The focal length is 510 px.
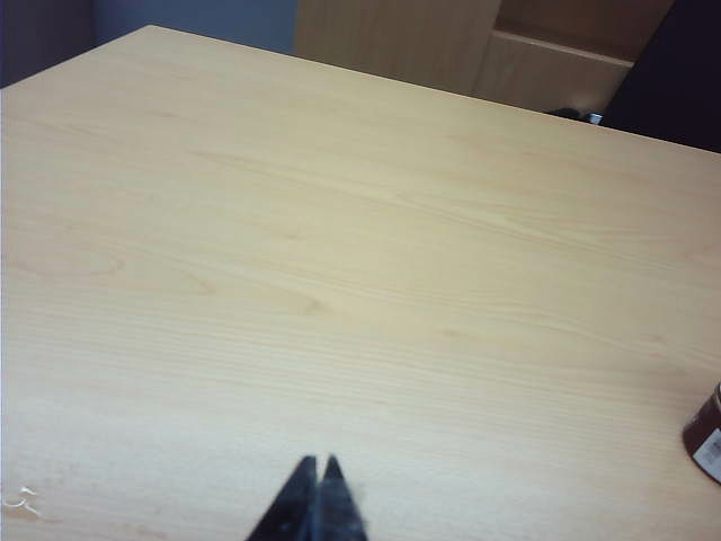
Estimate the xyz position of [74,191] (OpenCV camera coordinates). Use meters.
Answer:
(-0.234, -0.064, 0.408)

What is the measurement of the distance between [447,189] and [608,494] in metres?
0.348

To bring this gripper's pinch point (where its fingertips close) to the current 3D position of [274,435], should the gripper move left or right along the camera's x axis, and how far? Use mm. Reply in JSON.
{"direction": "left", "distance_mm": 39}

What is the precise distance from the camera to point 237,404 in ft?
0.885

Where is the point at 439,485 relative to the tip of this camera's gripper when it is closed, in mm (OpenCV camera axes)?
(44, 67, 159)

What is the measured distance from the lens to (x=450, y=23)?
1.466m

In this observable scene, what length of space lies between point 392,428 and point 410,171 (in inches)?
13.93

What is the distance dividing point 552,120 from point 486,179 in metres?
0.348

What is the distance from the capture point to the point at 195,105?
0.607 metres

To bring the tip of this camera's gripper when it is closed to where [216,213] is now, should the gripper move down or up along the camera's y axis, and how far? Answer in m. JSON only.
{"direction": "up", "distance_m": 0.086}

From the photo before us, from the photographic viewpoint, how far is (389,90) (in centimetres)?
81.6

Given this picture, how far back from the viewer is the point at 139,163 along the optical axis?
463 millimetres

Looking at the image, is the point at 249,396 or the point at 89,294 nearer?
the point at 249,396

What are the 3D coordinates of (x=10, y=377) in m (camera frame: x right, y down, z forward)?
(-0.180, 0.053, 0.257)

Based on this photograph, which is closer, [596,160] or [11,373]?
[11,373]

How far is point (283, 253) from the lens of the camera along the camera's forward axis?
39.2cm

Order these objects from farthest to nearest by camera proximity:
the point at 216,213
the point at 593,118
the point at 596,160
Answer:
the point at 593,118
the point at 596,160
the point at 216,213

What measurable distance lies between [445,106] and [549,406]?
59.9 centimetres

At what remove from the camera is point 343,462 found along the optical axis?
254 mm

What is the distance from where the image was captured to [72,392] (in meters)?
0.257

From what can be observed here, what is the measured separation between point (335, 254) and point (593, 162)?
47.7 cm

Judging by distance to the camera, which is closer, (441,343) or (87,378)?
(87,378)

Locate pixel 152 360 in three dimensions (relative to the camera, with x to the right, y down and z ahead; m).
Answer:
(-0.120, 0.049, 0.284)

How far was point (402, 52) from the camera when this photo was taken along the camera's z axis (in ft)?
4.989

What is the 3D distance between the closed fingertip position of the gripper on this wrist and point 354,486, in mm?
163

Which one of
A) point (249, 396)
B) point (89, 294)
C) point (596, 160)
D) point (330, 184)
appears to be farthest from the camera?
point (596, 160)

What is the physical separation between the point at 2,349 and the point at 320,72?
0.669 meters
